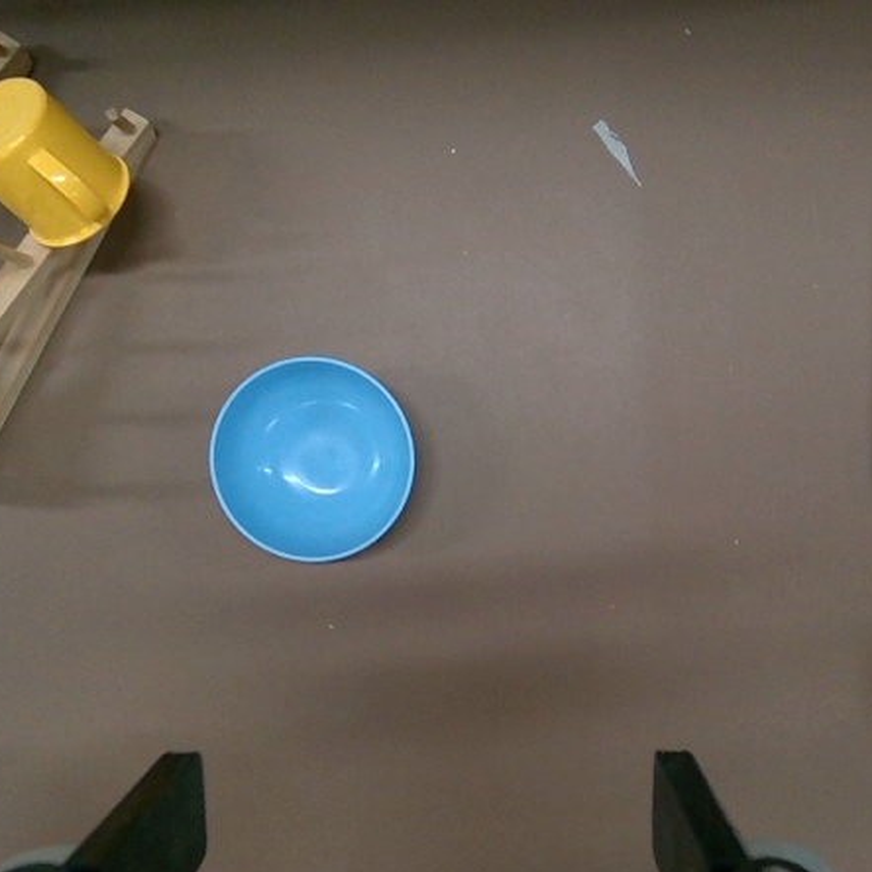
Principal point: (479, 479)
Question: Using the camera's axis convention (x right, y down, z forward), give the vector in inches that goes from the gripper's fingertips to the yellow mug.
Answer: [-9.8, -9.9, 10.1]

